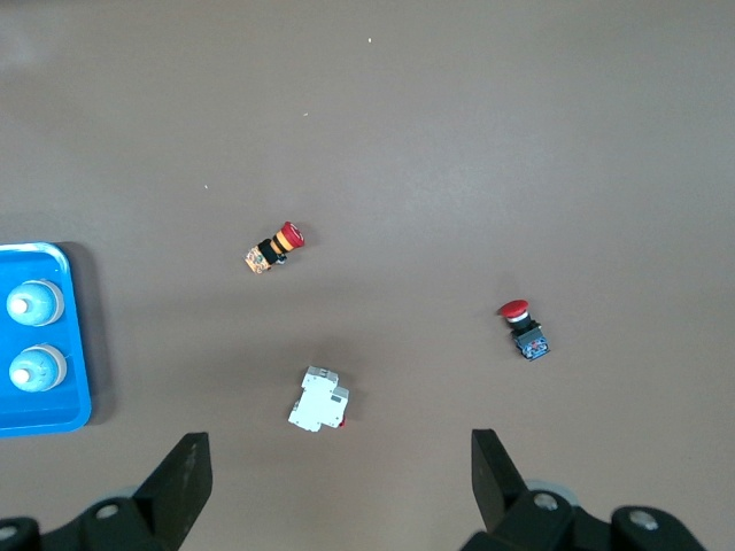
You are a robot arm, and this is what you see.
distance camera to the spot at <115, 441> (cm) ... 64
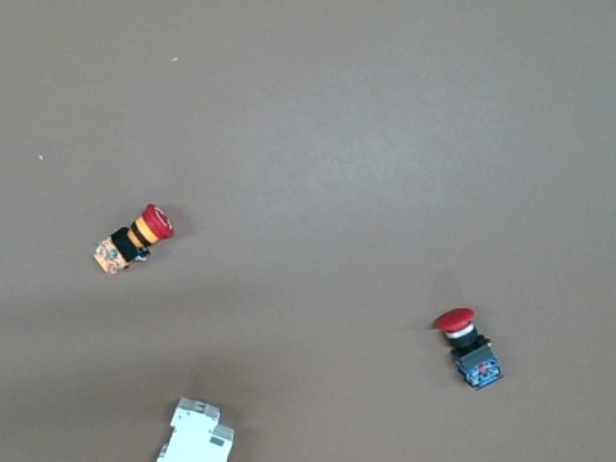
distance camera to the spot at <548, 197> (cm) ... 62
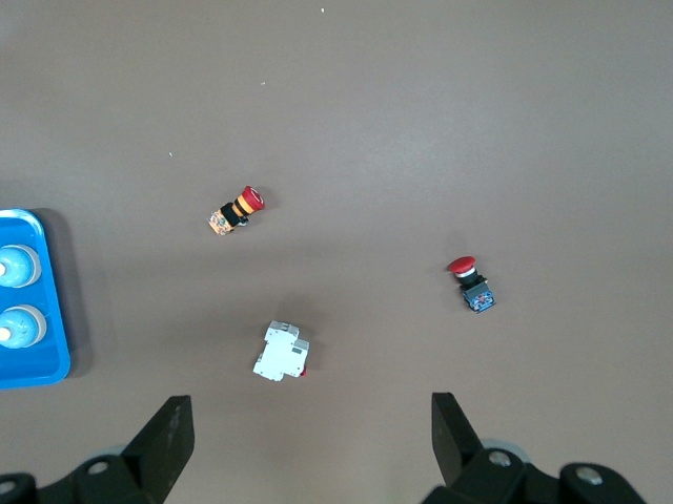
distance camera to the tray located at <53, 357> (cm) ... 62
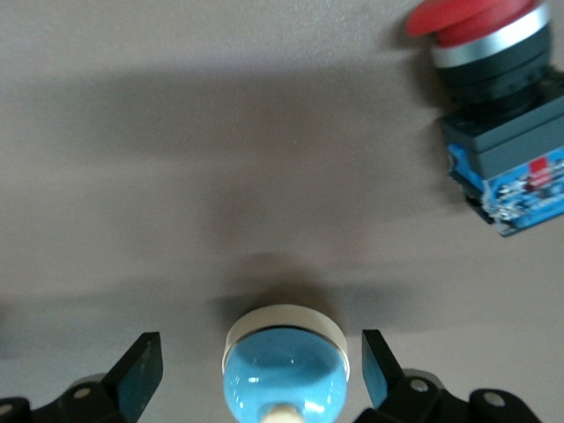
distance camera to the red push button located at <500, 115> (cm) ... 10
